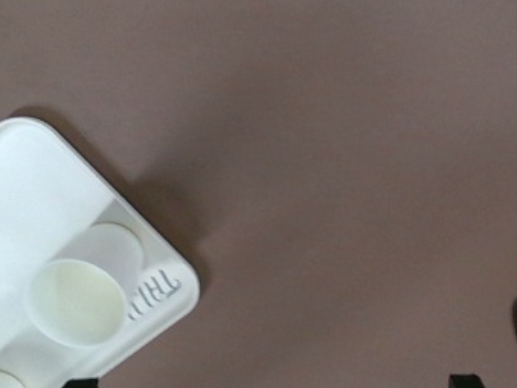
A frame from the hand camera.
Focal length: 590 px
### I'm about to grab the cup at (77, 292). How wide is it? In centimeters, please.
6.8

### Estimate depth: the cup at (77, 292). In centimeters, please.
43.6

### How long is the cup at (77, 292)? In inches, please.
4.0

